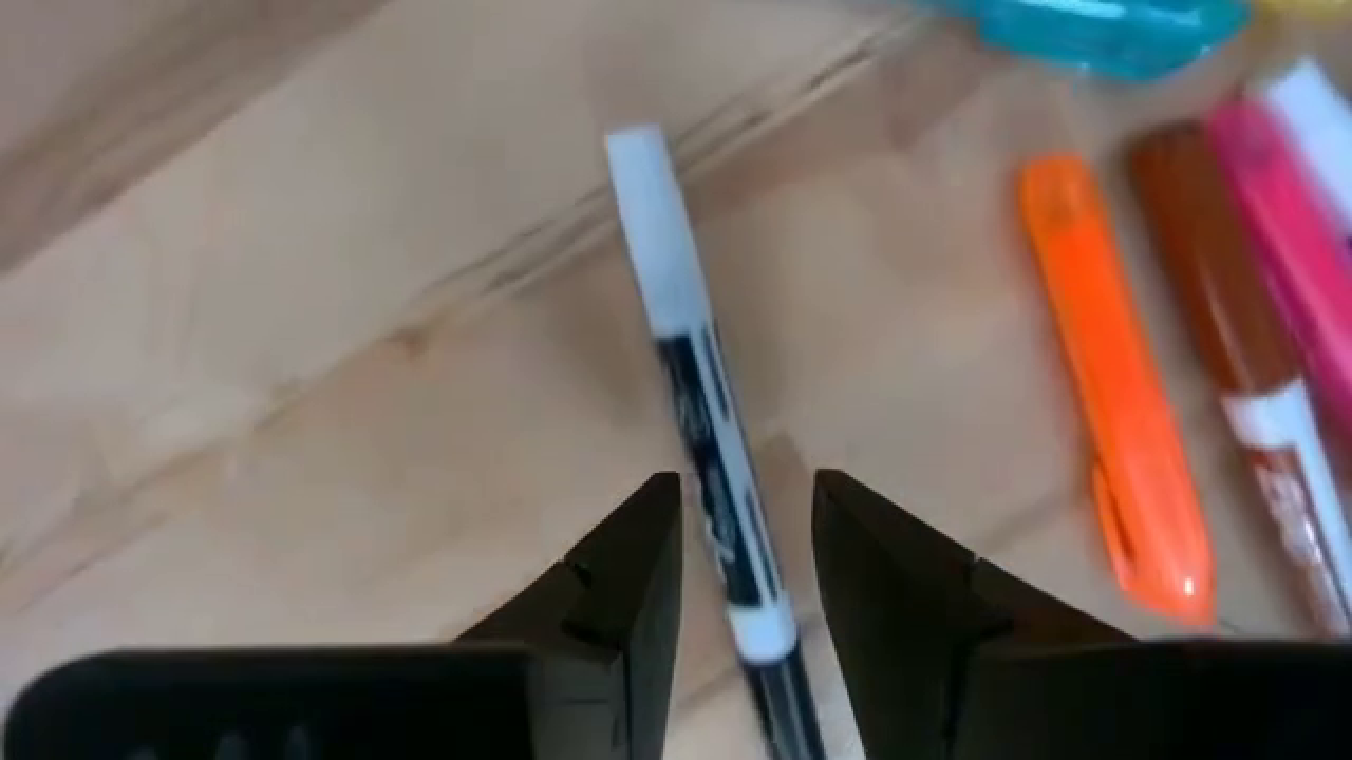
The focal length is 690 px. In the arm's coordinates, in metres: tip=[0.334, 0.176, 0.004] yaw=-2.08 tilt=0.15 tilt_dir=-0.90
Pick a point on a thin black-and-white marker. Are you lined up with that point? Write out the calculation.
Thin black-and-white marker: pixel (693, 425)
Spot straight below the gripper: (744, 492)
Gap right in the image ≈ -0.009 m
Gap up in the image ≈ 0.011 m
Image right, in the arm's axes = (cos(yaw), sin(yaw)) = (cos(-2.08), sin(-2.08)) = (-0.487, -0.873)
Image up, in the arm's axes = (-sin(yaw), cos(yaw)) = (0.873, -0.487)
Move = gap right × image right + gap up × image up = -0.009 × (-0.487, -0.873) + 0.011 × (0.873, -0.487) = (0.014, 0.002) m
New position = tip + move = (0.334, 0.176) + (0.014, 0.002) = (0.348, 0.178) m
Length of the move = √(0.014² + 0.002²) = 0.014 m
Lined up (within 0.02 m)? 0.014 < 0.02, so yes
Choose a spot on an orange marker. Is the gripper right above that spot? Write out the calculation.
Orange marker: pixel (1114, 402)
Spot straight below the gripper: (744, 492)
Gap right in the image ≈ 0.061 m
Gap up in the image ≈ 0.014 m
Image right, in the arm's axes = (cos(yaw), sin(yaw)) = (cos(-2.08), sin(-2.08)) = (-0.487, -0.873)
Image up, in the arm's axes = (-sin(yaw), cos(yaw)) = (0.873, -0.487)
Move = gap right × image right + gap up × image up = 0.061 × (-0.487, -0.873) + 0.014 × (0.873, -0.487) = (-0.017, -0.060) m
New position = tip + move = (0.334, 0.176) + (-0.017, -0.060) = (0.317, 0.116) m
Length of the move = √((-0.017)² + (-0.060)²) = 0.062 m
Lined up (within 0.02 m)? 0.062 ≥ 0.02, so no
